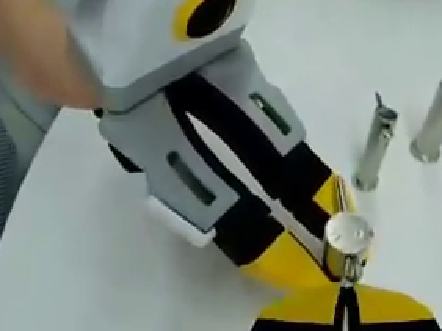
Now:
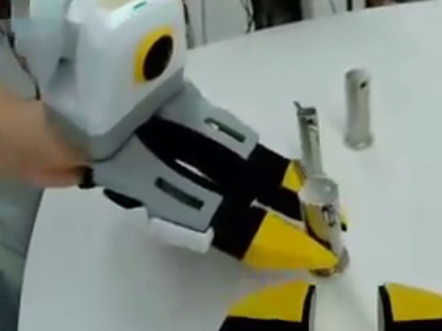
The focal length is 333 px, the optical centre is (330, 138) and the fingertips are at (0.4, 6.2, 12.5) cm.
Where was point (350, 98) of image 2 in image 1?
[436, 107]
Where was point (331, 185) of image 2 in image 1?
[366, 231]
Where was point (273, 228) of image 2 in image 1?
[285, 249]
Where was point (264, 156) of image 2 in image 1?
[304, 158]
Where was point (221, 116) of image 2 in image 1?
[271, 95]
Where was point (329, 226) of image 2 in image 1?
[346, 271]
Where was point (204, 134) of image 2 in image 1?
[244, 111]
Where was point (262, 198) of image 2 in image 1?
[287, 203]
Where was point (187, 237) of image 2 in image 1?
[185, 229]
